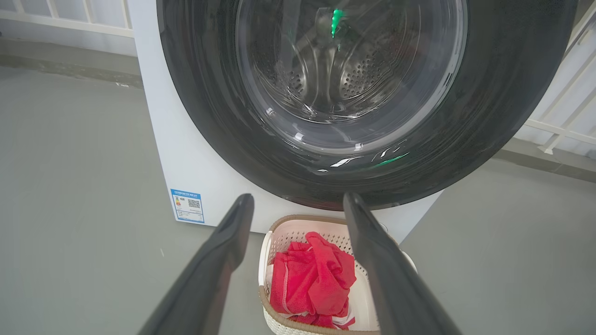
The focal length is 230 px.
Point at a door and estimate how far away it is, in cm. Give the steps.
Pixel: (489, 116)
Edges: (183, 105), (536, 105)
Span in the image = 536 - 183 = 353 px
Real span ≈ 50.3 cm
Distance = focal length × real span / span in the image = 230 × 50.3 / 353 = 32.8 cm
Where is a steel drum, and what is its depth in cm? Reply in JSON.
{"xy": [335, 70], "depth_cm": 41.8}
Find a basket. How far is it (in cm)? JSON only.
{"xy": [283, 232], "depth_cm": 52.4}
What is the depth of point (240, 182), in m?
0.515
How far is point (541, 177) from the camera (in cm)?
120.4
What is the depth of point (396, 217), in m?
0.555
